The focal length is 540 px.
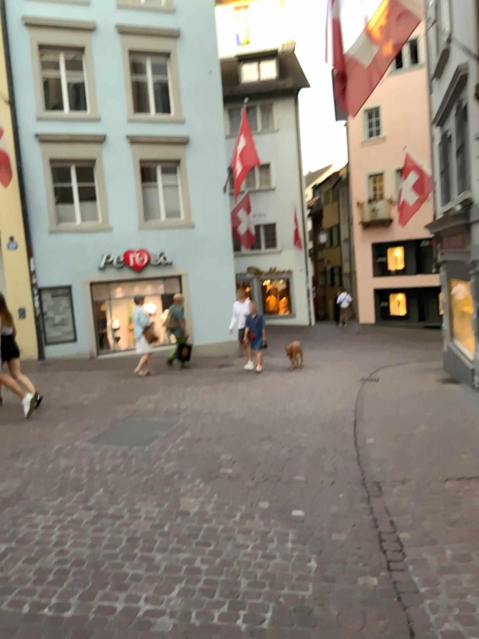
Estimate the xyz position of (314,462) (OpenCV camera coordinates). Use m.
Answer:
(0.62, 1.22, 4.38)

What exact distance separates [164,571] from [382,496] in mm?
1647

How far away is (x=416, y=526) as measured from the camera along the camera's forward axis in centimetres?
315

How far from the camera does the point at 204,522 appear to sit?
3244 millimetres

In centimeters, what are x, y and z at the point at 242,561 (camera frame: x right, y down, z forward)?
(2, 129, 278)

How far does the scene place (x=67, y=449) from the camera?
187 inches

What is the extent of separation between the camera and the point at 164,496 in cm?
363

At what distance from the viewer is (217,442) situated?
494 centimetres

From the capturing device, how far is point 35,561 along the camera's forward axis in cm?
276

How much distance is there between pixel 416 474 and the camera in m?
4.01

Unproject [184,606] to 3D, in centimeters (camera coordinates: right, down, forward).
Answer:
(-24, 131, 239)

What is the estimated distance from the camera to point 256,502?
3.55m

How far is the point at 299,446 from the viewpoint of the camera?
478 centimetres

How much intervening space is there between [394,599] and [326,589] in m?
0.30
